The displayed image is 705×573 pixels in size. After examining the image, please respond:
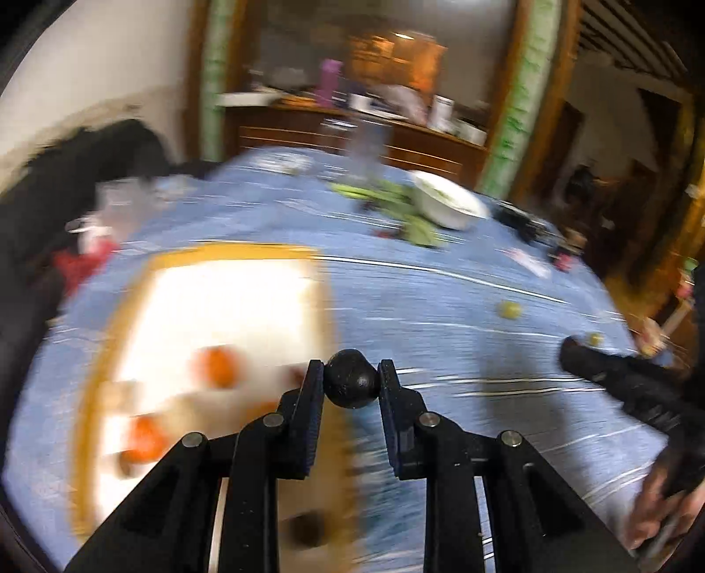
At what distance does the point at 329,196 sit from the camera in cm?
45.6

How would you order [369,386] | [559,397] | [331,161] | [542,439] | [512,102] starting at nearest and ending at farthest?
[369,386] → [542,439] → [559,397] → [331,161] → [512,102]

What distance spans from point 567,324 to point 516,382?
18.8 cm

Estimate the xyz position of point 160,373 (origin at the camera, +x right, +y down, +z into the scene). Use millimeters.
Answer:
(-165, 66, 185)

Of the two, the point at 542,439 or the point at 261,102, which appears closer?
the point at 542,439

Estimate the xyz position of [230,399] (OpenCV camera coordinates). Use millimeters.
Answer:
(-95, 81, 186)

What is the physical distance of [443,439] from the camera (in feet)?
0.211

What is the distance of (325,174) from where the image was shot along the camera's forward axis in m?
0.527

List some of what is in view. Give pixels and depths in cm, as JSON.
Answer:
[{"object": "dark round fruit", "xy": [351, 382], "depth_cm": 11.3}]

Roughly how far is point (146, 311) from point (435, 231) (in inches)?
16.90

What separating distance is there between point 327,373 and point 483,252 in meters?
0.396

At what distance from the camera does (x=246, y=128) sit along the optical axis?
1004 millimetres

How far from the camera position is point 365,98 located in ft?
3.136

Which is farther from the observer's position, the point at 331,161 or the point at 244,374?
the point at 331,161

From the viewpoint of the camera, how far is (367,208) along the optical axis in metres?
0.440

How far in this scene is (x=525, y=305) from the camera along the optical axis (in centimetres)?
33.2

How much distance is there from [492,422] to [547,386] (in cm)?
10.3

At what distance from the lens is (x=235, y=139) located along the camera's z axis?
1.053 m
